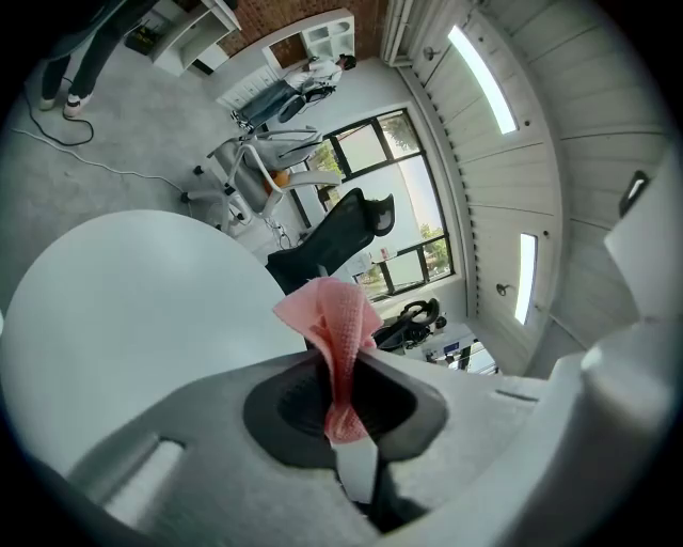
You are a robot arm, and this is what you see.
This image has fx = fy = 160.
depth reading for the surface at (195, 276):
18 cm
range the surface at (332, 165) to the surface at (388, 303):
302 cm
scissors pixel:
not in view
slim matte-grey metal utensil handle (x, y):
can't see any slim matte-grey metal utensil handle
